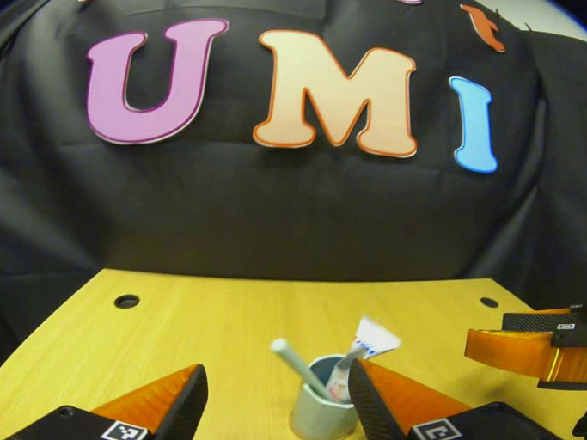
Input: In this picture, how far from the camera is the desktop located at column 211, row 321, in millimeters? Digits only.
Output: 432
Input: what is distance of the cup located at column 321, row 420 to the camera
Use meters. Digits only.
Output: 0.192
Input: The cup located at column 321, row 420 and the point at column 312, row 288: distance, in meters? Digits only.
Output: 0.401
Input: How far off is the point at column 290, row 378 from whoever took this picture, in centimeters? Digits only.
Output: 32.0
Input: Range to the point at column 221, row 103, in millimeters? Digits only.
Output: 467
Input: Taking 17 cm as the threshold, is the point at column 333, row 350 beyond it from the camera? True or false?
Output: true
